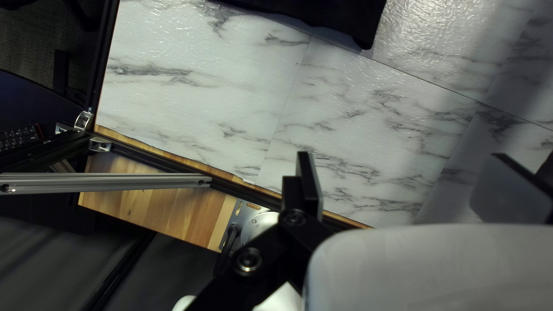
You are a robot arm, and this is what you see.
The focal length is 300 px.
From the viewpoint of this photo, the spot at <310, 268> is 7.5 cm away.
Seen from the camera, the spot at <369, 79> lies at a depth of 50.7 cm.
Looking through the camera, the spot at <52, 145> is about 46.2 cm away.
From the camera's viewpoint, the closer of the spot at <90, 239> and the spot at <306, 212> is the spot at <306, 212>.
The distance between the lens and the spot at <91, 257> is 92.6 cm.
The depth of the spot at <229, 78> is 51.5 cm.
